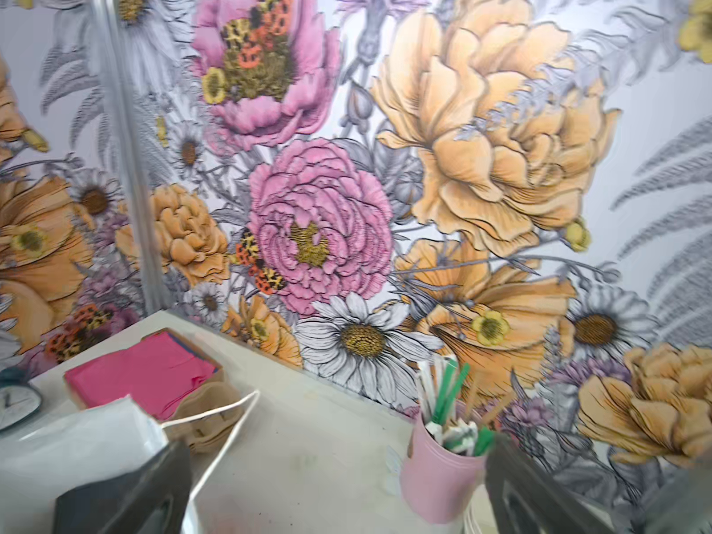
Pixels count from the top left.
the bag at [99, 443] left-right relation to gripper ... left
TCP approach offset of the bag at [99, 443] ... 140 millimetres
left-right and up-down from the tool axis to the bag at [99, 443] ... left by 237 millimetres, then down by 181 millimetres
